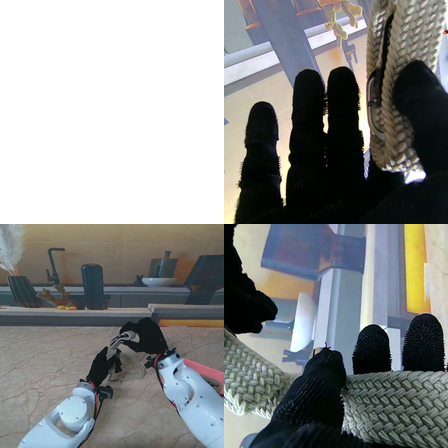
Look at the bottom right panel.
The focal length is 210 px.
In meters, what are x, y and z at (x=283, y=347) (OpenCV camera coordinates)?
(-0.108, 0.025, 0.459)

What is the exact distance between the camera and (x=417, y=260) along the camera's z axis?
561 millimetres

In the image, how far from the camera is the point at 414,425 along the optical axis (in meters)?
0.087

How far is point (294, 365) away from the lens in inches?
17.47

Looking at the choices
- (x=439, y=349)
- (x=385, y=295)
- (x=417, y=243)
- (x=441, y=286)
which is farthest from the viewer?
(x=417, y=243)

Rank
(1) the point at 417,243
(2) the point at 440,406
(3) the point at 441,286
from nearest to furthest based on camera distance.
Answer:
(2) the point at 440,406, (3) the point at 441,286, (1) the point at 417,243

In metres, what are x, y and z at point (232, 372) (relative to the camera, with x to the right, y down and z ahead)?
(-0.063, 0.023, 0.136)

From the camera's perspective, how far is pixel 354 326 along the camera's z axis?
0.485 m

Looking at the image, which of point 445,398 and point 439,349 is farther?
point 439,349

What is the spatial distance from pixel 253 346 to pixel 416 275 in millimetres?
439

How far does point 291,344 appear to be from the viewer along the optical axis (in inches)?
18.17

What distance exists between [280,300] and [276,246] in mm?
157

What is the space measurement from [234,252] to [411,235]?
20.95 inches

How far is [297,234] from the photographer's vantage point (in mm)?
579

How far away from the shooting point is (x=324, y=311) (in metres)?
0.496

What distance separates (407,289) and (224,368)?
1.608 ft

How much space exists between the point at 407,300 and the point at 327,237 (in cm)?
27.1

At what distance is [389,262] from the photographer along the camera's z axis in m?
0.554

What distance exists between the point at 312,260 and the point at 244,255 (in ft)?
0.529

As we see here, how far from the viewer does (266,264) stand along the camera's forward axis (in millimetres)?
541

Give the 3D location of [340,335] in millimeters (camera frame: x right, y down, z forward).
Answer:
(11, 0, 474)

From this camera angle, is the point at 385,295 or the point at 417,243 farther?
the point at 417,243
